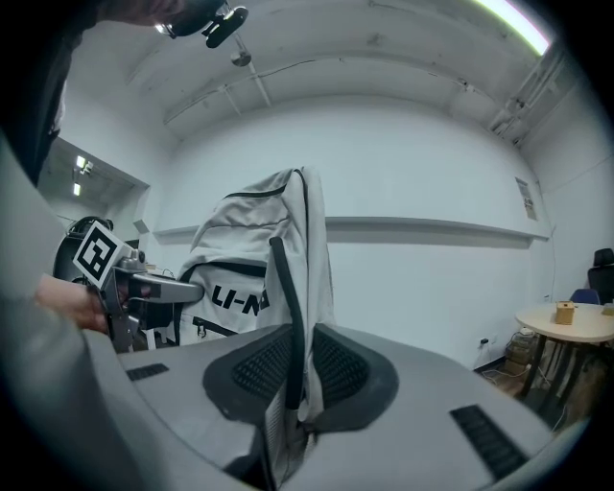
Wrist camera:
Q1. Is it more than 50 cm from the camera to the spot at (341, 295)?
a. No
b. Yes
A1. b.

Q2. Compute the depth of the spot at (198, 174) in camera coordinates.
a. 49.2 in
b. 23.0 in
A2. a.

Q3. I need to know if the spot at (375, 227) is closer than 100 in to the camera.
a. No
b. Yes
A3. b.

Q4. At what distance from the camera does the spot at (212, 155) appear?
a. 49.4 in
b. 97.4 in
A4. a.

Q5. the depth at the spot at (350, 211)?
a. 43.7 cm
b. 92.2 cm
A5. b.

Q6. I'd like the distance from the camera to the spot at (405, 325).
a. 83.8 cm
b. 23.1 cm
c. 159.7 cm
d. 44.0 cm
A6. a.

